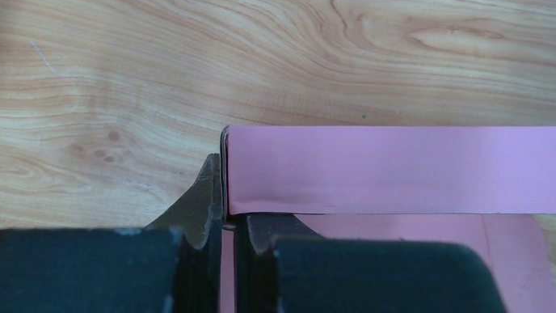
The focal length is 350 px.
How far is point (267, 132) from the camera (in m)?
0.089
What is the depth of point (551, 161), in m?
0.088
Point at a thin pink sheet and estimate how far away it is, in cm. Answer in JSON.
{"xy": [301, 169], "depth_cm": 8.7}
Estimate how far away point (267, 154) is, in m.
0.088
